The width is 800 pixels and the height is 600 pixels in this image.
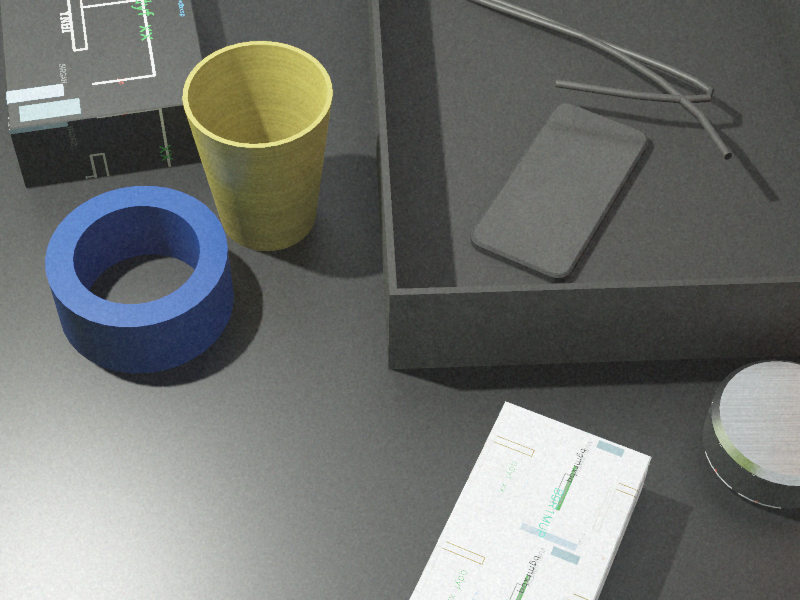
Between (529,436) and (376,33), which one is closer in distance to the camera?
(529,436)

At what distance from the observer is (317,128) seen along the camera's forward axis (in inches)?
33.37

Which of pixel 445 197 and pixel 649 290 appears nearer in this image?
pixel 649 290

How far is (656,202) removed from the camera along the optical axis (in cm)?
95.6

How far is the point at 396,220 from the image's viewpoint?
943 millimetres

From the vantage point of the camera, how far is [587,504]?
2.560 ft

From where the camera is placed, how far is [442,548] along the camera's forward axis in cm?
76.3

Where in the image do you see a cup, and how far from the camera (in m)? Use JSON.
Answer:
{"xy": [261, 111], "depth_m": 0.921}

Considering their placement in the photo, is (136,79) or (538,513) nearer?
(538,513)

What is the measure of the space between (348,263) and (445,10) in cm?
24.7

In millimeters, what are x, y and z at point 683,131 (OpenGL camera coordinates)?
(196, 117, -995)

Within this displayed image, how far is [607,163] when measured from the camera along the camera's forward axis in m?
0.965

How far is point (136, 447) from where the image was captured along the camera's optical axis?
2.756 ft

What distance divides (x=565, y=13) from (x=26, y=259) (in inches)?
17.02

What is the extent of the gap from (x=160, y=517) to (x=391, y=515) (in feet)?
0.429

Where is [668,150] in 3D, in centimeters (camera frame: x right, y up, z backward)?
(18.4, 10.2, -98.4)

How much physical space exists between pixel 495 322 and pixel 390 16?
31.8 cm

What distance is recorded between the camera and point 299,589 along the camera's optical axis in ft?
2.583
